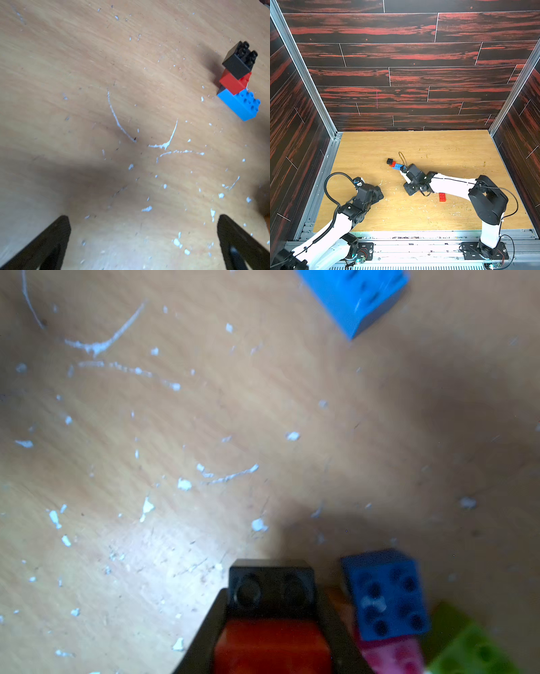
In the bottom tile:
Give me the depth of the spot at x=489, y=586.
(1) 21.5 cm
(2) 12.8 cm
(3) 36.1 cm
2
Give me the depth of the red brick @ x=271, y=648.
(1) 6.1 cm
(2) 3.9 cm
1
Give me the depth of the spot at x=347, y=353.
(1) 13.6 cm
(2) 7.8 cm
1
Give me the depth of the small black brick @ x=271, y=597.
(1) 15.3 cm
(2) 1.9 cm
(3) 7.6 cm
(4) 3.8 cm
3
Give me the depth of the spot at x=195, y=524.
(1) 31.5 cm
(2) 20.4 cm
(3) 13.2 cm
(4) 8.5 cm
3
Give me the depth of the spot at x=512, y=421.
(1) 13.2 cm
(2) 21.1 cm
1
